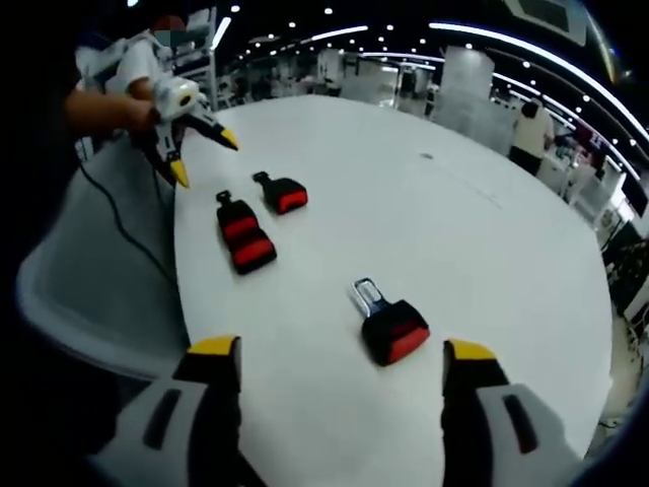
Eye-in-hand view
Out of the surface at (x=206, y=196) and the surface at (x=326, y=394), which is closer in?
surface at (x=326, y=394)
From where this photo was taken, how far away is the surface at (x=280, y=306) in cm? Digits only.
21.0
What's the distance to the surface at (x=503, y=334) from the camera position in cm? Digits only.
18.0
